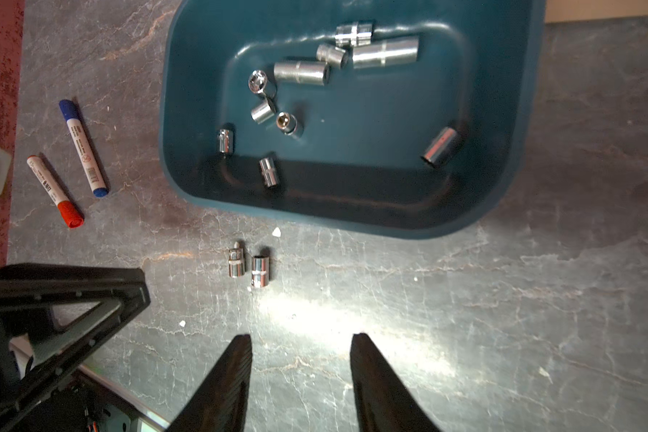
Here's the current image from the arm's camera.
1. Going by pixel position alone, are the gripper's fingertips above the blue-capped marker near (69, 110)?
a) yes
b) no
b) no
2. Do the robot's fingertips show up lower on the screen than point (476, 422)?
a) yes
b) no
b) no
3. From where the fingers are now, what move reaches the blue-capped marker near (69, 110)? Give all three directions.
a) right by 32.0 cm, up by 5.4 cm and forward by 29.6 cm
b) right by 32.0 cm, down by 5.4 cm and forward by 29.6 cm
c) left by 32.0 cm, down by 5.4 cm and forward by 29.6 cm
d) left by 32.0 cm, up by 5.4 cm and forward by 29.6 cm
d) left by 32.0 cm, up by 5.4 cm and forward by 29.6 cm
